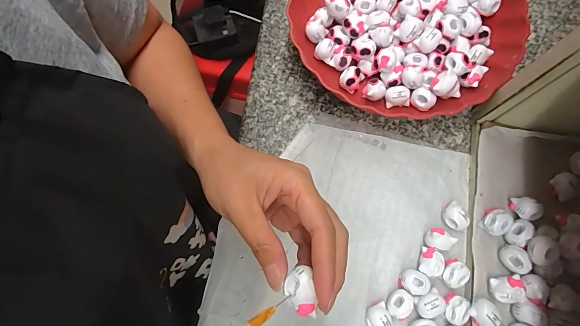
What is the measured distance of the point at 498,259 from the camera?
29.9 cm

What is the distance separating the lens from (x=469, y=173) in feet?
1.103

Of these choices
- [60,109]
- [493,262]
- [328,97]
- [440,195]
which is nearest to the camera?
[60,109]

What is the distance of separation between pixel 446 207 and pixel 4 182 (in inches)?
13.15

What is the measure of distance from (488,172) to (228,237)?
267 millimetres

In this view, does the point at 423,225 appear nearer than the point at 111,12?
No

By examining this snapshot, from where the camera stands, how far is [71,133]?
0.573ft

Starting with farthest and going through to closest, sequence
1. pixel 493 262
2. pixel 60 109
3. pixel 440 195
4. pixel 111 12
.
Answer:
pixel 440 195 > pixel 493 262 > pixel 111 12 > pixel 60 109

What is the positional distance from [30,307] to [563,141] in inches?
17.16

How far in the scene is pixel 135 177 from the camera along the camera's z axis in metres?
0.206

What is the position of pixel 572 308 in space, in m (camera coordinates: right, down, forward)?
(0.241, 0.124, 0.278)

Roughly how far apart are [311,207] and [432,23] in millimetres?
290

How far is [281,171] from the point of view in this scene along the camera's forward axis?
19.4 centimetres

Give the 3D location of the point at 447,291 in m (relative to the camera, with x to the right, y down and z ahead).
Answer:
(0.148, 0.121, 0.306)

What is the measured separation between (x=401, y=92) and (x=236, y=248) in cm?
23.5

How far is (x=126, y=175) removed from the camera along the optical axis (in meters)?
0.200

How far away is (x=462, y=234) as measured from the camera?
0.321m

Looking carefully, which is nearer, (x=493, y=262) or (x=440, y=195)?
(x=493, y=262)

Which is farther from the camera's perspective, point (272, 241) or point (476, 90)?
point (476, 90)

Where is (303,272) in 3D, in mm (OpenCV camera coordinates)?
(7, 61, 181)

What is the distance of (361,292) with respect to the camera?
1.016 ft

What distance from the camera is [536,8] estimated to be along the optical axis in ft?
1.288

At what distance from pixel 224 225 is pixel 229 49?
46.7 cm
